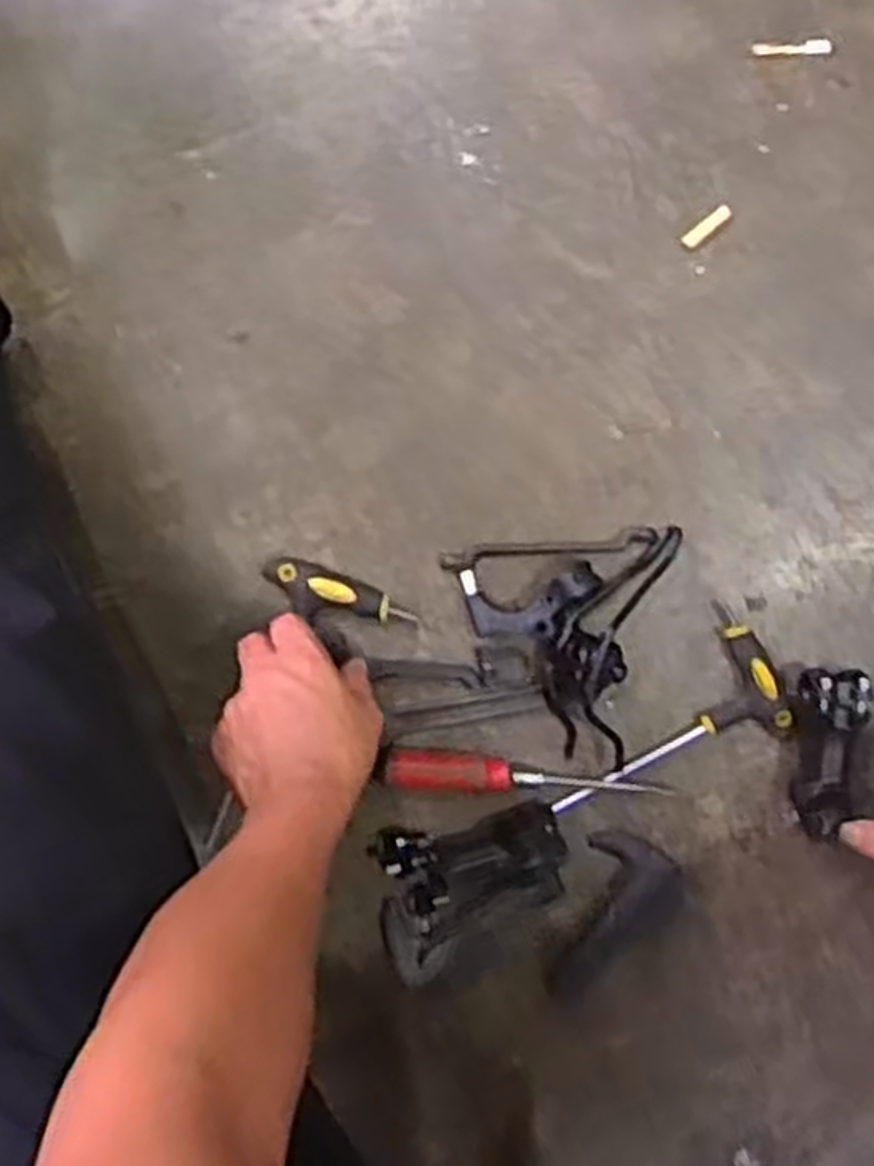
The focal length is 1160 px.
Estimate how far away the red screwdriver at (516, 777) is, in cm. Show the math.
Opposite edges: (375, 775), (668, 788)
Actual span across the line of sight ≈ 19.6 cm
Span in pixels = √((668 - 375)² + (788 - 775)²) = 293 px
Distance from the camera = focal length × actual span / span in pixels = 1160 × 19.6 / 293 = 77.6 cm
